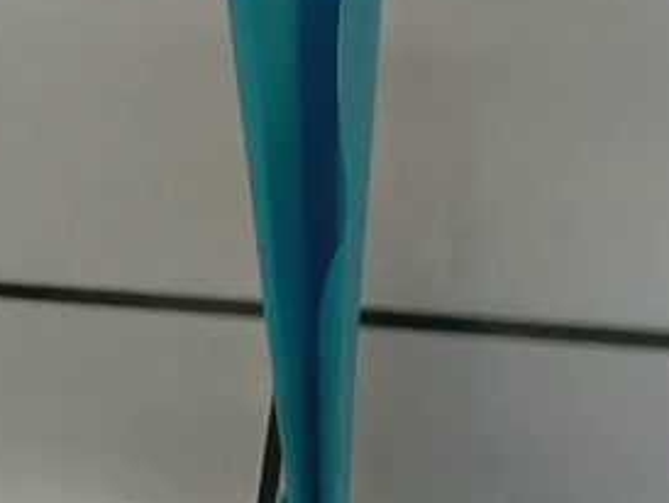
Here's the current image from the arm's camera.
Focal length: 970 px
What depth does the camera see the white tiled table located at (633, 137) at, in cm? Roughly is fine. Reply in plain English.
Answer:
The white tiled table located at (633, 137) sits about 19 cm away.
Say how far the spot at (653, 494) is from the white tiled table located at (633, 137). (Unit: cm) Roughly is fine. Reply in plain English.
Answer:
Somewhere around 7 cm.
Estimate the distance that separates the spot at (587, 162) and the spot at (633, 423). (Unit: cm) Roughly is fine. Reply in plain English.
Answer:
About 5 cm, straight-line.
What is the depth value of the spot at (633, 423), in cm? Roughly is fine. Reply in plain English.
Answer:
The depth is 17 cm.
